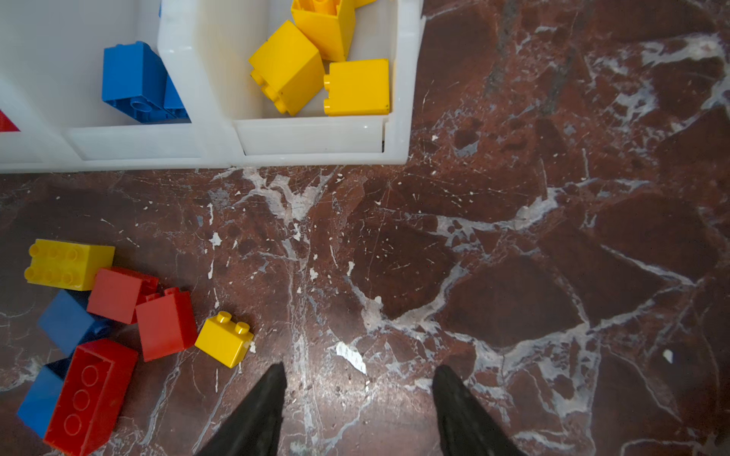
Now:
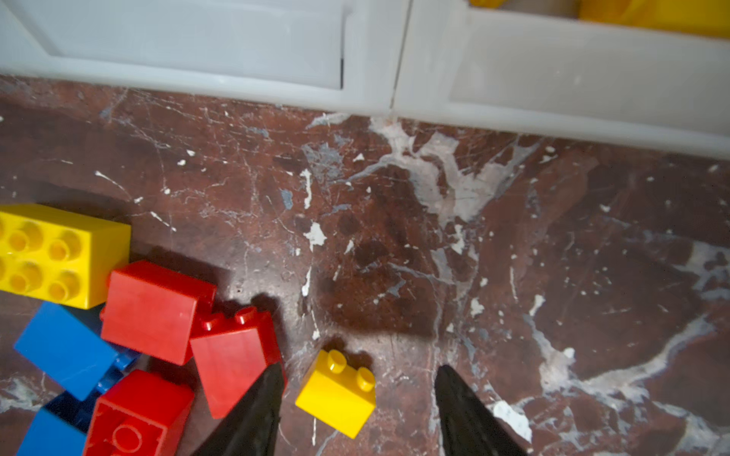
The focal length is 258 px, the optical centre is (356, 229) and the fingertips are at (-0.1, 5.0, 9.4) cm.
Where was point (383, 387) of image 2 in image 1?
[260, 338]
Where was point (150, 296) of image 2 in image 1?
[116, 280]
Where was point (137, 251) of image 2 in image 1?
[117, 262]
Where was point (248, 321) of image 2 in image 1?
[169, 291]
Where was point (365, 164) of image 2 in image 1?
[241, 196]
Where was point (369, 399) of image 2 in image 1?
[240, 338]
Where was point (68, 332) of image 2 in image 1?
[68, 309]
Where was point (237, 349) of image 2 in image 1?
[161, 309]
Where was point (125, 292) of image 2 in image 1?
[103, 280]
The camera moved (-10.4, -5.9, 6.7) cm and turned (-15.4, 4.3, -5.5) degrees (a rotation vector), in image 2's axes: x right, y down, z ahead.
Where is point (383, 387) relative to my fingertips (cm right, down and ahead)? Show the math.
In image 1: (260, 338)
Lens distortion: small
Without the rotation = (260, 338) rotated by (15.4, -4.3, 5.5) degrees = (238, 255)
Disparity in x = 238 - 383 = -145 px
Pixels from centre = 238 - 356 = -118 px
Depth = (focal length * move right - pixels from centre * move ahead) / disparity = (258 * (-10.4) - (-118) * 6.7) / (-145) = (-2683.2 - (-790.6)) / (-145) = -1892.6 / (-145) = 13.1 cm
Right of the camera ~ 1.4 cm
Down from the camera ~ 7.6 cm
Offset = (right, down, depth) - fingertips = (1.4, 7.6, 13.1) - (-0.1, 5.0, 9.4) = (1.5, 2.6, 3.7) cm
Would the fingertips close on that exact spot? no
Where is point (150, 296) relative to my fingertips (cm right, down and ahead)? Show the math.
In image 1: (116, 280)
Lens distortion: small
Without the rotation = (116, 280) rotated by (15.4, -4.3, 5.5) degrees = (78, 185)
Disparity in y = 185 - 296 = -111 px
Pixels from centre = 185 - 229 = -44 px
Depth = (focal length * move down - pixels from centre * move ahead) / disparity = (258 * (-5.9) - (-44) * 6.7) / (-111) = (-1522.2 - (-294.8)) / (-111) = -1227.4 / (-111) = 11.1 cm
Right of the camera ~ -8.9 cm
Down from the camera ~ 2.7 cm
Offset = (right, down, depth) - fingertips = (-8.9, 2.7, 11.1) - (-0.1, 5.0, 9.4) = (-8.8, -2.3, 1.7) cm
Would the fingertips close on that exact spot? no
